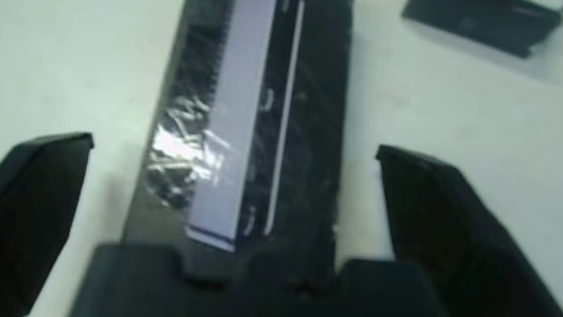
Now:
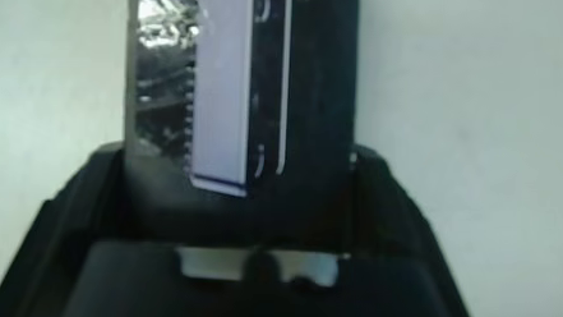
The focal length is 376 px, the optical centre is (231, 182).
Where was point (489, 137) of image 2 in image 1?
out of view
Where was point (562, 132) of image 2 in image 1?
out of view
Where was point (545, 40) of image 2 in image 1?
out of view
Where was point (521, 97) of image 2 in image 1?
out of view
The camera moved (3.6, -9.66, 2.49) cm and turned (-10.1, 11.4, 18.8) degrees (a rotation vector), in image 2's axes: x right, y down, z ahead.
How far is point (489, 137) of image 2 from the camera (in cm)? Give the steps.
Same point in image 1: out of view, so can't triangulate
Depth ≈ 13.9 cm
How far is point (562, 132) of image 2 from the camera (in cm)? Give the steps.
Same point in image 1: out of view, so can't triangulate
Depth ≈ 14.2 cm
